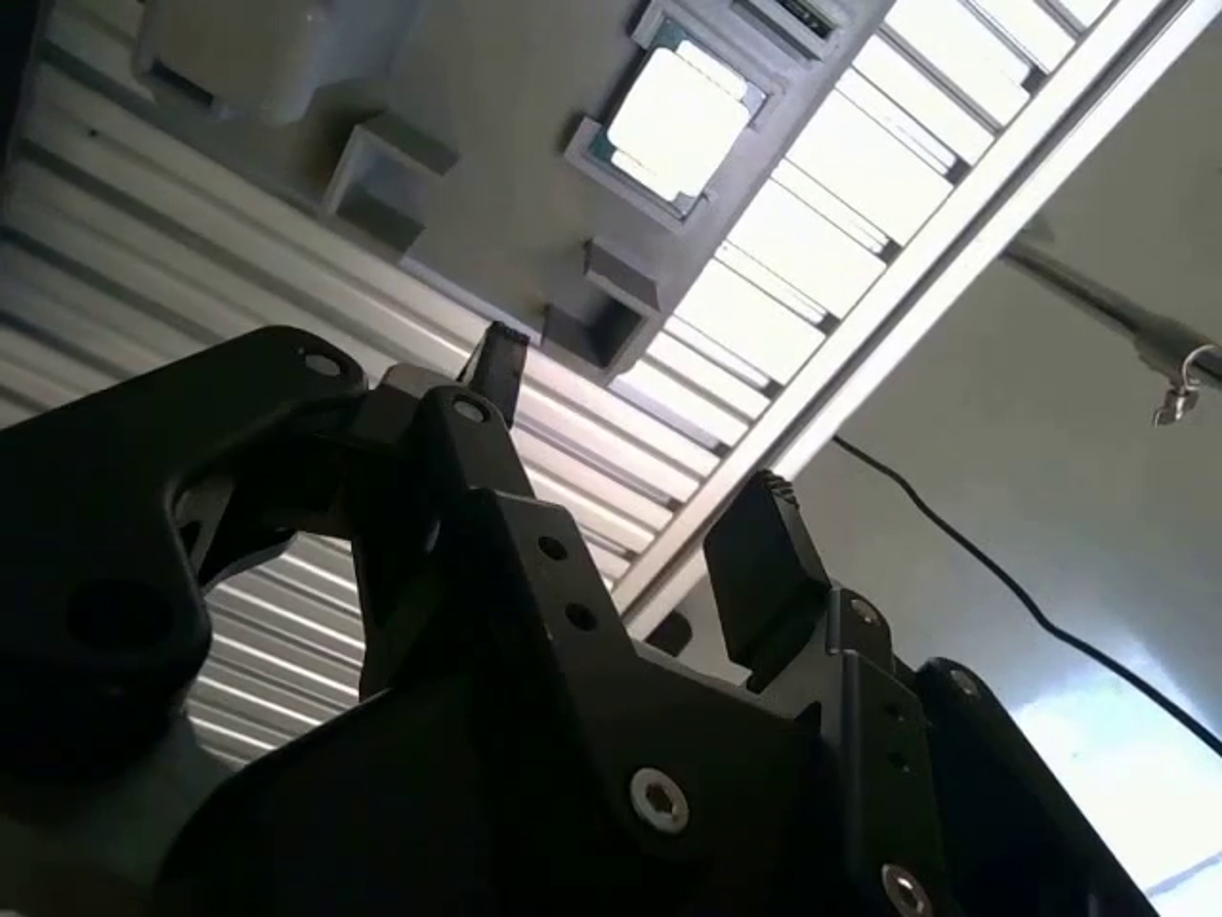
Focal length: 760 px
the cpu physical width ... 4.2 cm
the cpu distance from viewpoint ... 27.6 cm
